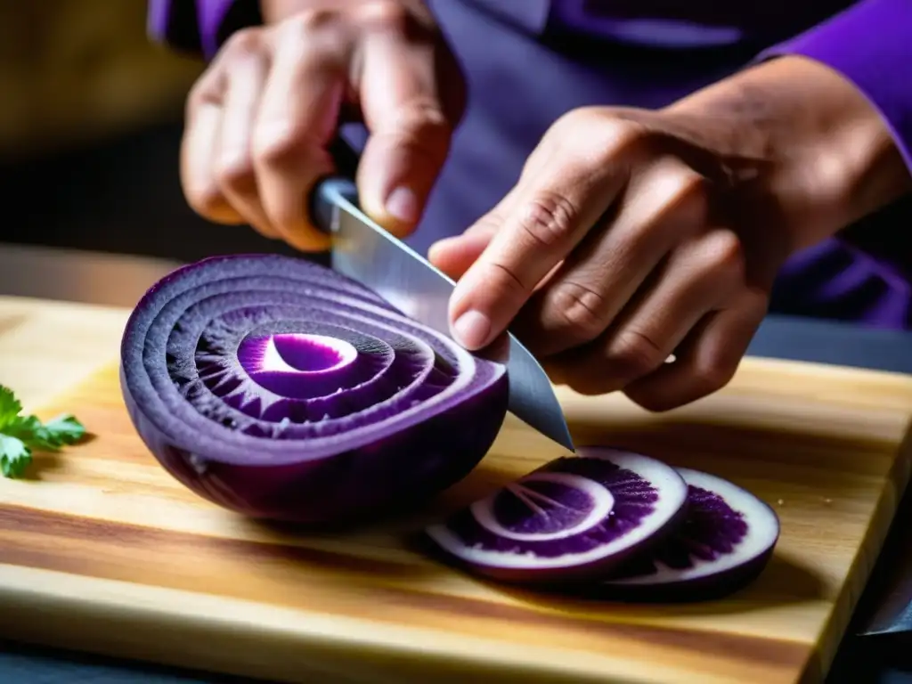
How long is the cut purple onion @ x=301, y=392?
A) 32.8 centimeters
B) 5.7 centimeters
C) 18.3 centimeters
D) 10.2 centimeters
D
